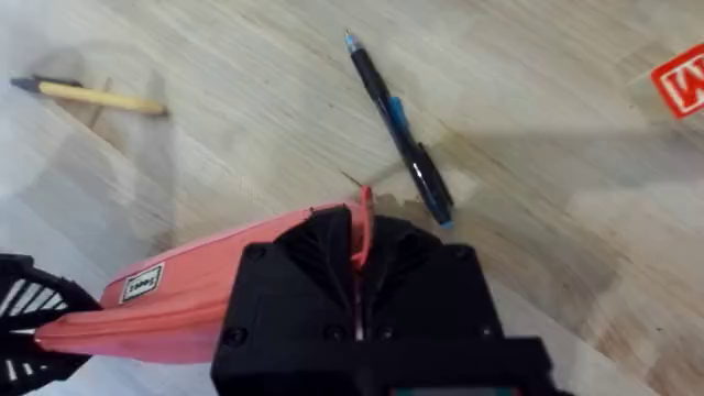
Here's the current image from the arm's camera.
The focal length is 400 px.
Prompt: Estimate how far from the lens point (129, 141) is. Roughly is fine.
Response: approximately 13 in

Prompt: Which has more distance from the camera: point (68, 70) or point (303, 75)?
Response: point (68, 70)

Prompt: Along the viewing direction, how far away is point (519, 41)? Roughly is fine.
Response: approximately 10 in

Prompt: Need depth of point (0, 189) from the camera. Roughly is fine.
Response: approximately 14 in

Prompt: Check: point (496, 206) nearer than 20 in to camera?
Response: yes

